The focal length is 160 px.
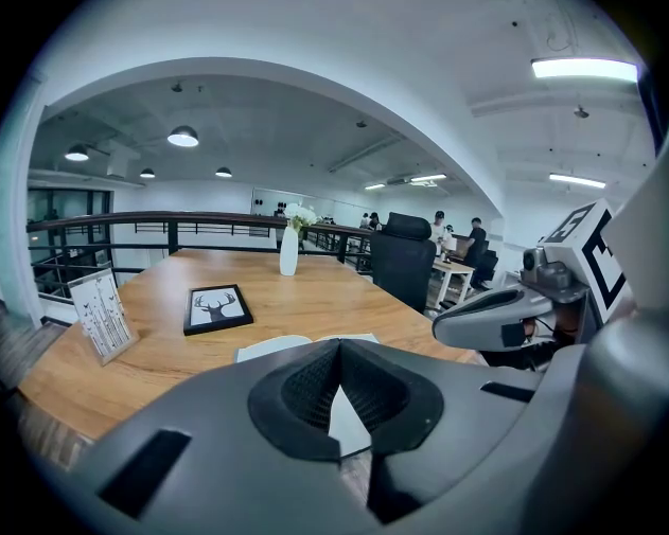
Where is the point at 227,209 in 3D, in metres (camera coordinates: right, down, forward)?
(-3.945, -2.133, 5.090)

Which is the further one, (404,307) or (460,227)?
(460,227)

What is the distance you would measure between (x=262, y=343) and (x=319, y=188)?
21.417 ft

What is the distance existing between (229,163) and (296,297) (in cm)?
634.0

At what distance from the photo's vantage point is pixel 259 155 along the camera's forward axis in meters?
4.553

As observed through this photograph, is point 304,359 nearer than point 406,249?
Yes

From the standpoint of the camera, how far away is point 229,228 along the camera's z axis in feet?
18.418

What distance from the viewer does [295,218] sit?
23.98 inches

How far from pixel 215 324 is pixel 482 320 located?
0.429 metres

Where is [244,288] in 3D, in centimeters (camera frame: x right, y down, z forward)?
(-30.0, 7.1, 49.4)

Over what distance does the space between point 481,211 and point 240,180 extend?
818.6 centimetres

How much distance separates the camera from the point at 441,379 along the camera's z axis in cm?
4.7

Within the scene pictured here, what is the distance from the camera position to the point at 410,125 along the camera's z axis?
1237 millimetres

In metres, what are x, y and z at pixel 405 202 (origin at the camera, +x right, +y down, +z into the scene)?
(2.871, -2.623, 5.902)

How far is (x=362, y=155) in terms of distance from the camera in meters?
4.439

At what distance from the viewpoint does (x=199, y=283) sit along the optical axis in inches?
17.83

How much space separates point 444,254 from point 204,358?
9.300 feet

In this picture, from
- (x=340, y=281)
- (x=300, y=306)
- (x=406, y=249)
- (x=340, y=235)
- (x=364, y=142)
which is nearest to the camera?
(x=300, y=306)

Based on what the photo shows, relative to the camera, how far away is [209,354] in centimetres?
23.0

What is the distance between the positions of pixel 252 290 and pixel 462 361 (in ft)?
2.068

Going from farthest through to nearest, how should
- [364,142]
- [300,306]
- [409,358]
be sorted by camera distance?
1. [364,142]
2. [300,306]
3. [409,358]

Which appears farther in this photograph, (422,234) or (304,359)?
(422,234)

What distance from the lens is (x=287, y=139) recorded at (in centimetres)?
380.2
